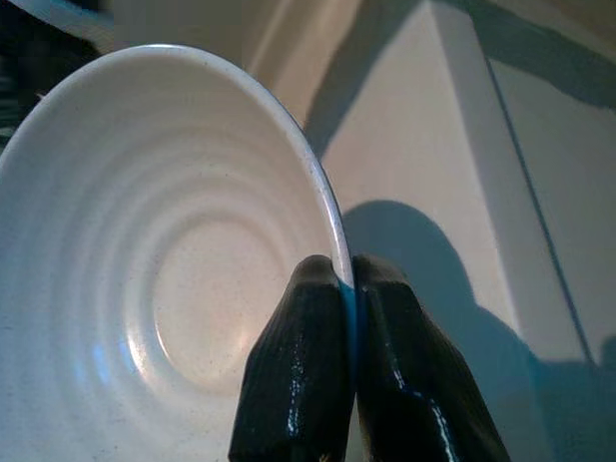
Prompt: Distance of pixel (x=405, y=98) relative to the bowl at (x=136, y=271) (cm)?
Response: 16.8 cm.

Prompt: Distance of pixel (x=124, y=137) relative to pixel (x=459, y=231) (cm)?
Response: 14.0 cm.

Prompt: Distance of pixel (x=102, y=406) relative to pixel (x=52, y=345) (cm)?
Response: 3.4 cm.

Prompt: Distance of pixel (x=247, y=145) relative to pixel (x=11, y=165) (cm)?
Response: 9.5 cm.

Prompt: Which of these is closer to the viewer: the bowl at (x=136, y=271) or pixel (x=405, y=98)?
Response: The bowl at (x=136, y=271).

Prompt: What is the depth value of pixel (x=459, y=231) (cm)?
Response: 17.5 cm.

